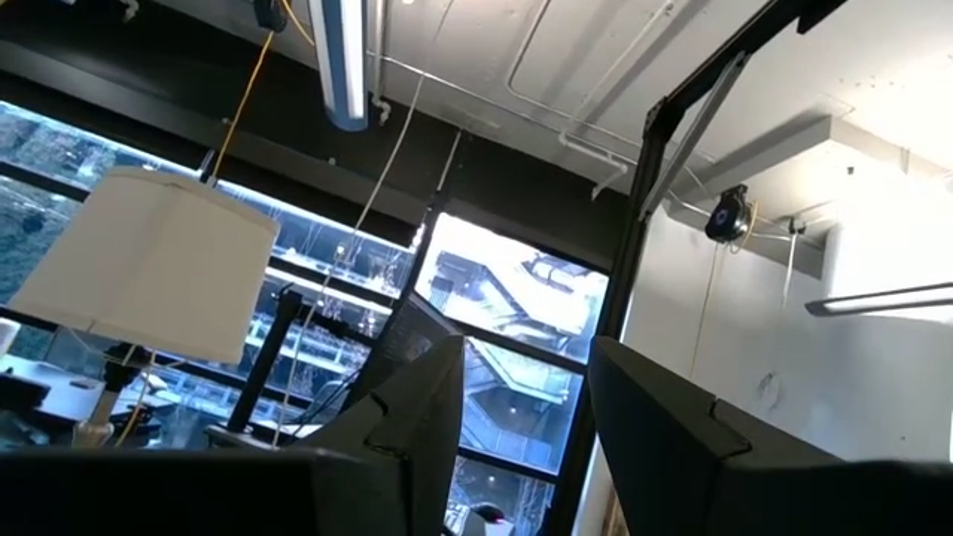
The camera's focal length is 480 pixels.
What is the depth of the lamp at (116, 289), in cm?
53.9
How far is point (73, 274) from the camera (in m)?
0.535
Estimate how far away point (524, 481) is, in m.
3.587
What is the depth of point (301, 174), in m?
3.450
